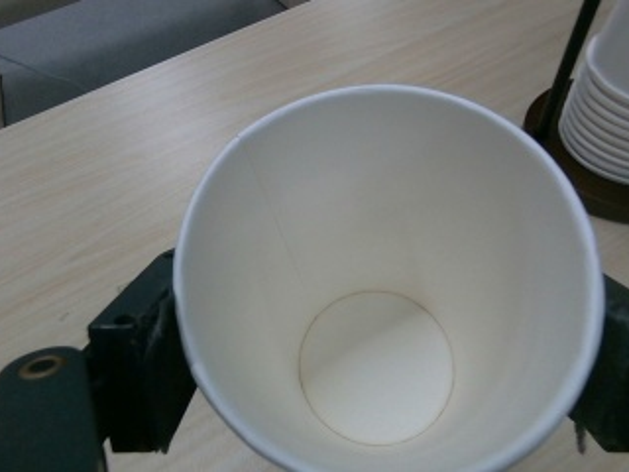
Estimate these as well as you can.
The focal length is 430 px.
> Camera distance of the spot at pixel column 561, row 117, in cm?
22.7 centimeters
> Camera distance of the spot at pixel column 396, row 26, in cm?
33.7 centimeters
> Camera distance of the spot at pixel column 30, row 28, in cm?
207.1 centimeters
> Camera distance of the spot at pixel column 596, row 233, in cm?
20.0 centimeters
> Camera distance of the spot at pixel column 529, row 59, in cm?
28.1 centimeters
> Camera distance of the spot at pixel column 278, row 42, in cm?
36.0 centimeters
